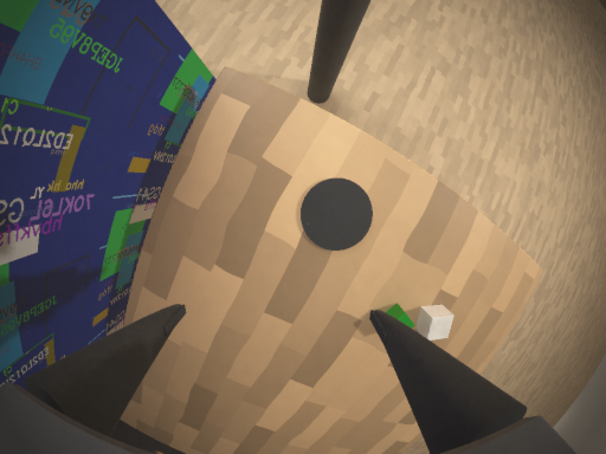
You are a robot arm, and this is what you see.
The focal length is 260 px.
Prompt: What's the depth to the point at 348,264? Answer in a sentence.
Response: The point at 348,264 is at a depth of 34.3 cm.

Prompt: Give the depth of the cube at 434,322 relative to the camera. Answer in a sentence.
Response: The depth of the cube at 434,322 is 32.1 cm.

Prompt: Say the depth of the coaster at 336,214. Answer in a sentence.
Response: The coaster at 336,214 is at a depth of 32.8 cm.

Prompt: Are the camera and the block at 400,315 separated by more than 10 cm?
Response: Yes.

Prompt: What distance separates the point at 559,198 from the camera? Answer in a sentence.
Response: In camera coordinates, the point at 559,198 has a depth of 104.1 cm.

